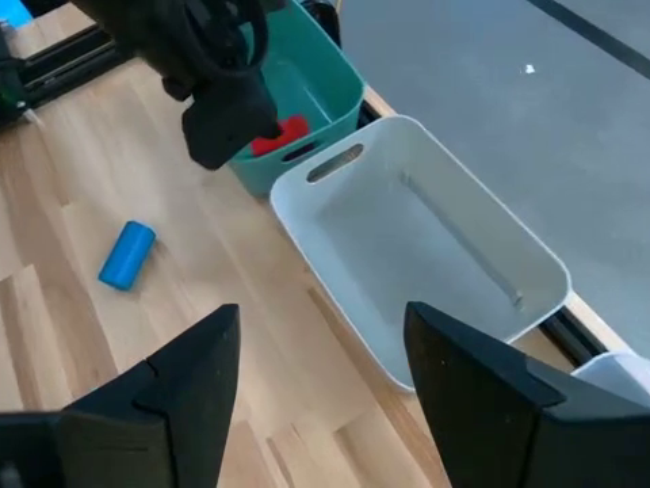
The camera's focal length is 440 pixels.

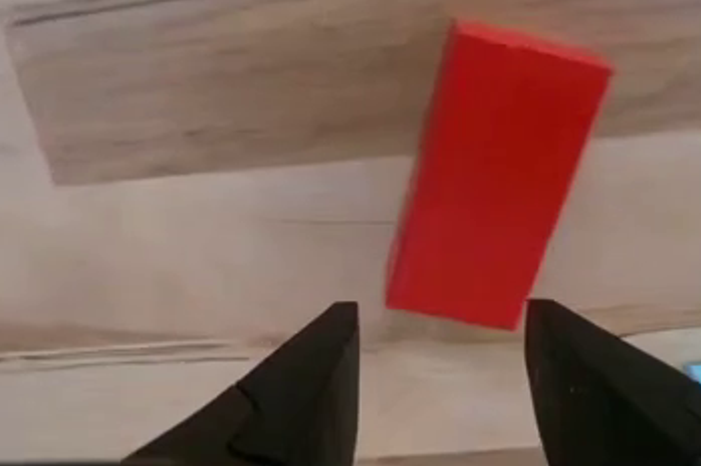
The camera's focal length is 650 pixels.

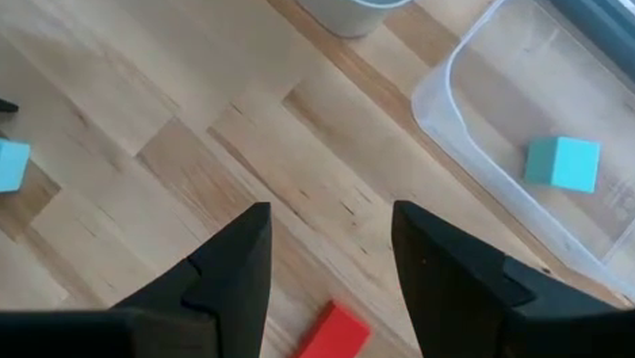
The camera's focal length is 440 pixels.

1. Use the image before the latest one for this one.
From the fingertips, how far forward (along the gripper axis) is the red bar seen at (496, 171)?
3.2cm
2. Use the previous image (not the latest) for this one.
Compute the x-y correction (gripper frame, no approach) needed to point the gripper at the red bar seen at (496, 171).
right 1.1cm, then up 1.7cm
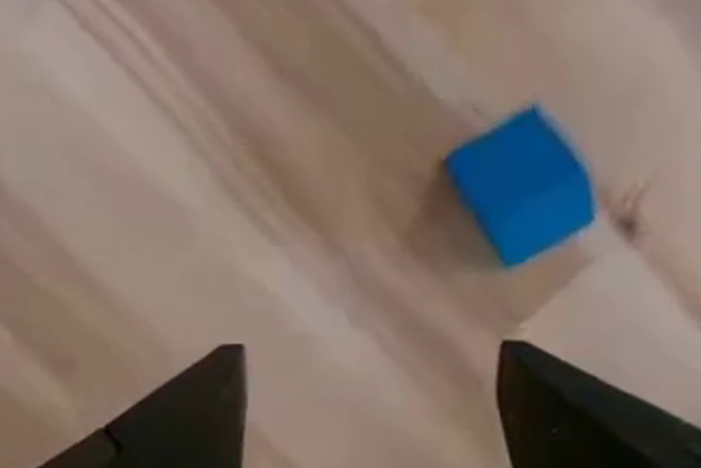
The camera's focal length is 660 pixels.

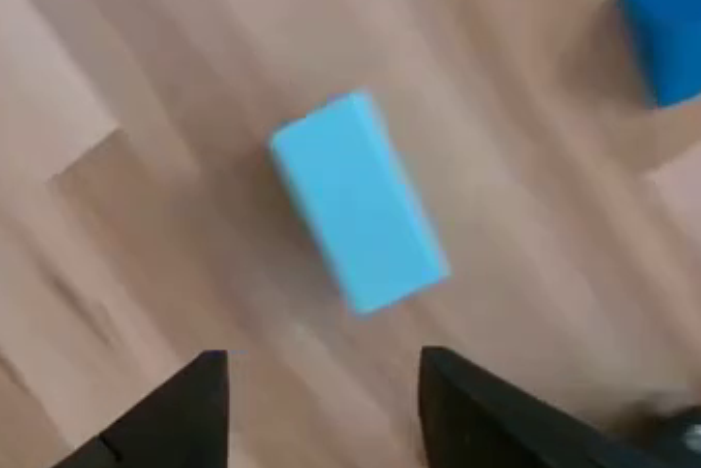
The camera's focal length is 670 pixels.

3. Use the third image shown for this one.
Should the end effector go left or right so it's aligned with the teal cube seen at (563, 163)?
right
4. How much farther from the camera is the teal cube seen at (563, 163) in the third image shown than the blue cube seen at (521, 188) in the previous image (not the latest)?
8.3cm
